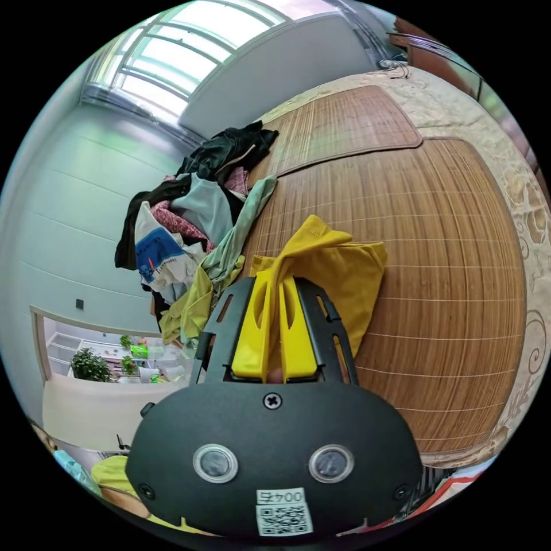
[INFO] pixel (393, 177) range from camera: 30.6 cm
[INFO] distance camera to pixel (282, 139): 64.1 cm
[INFO] distance from pixel (396, 302) to pixel (393, 177): 32.7 cm
[INFO] depth to pixel (396, 302): 26.7 cm
[INFO] pixel (360, 193) camera distance: 36.1 cm
[INFO] closer one (pixel (185, 247), pixel (418, 308)): pixel (418, 308)
[INFO] pixel (263, 142) distance to camera: 69.6 cm
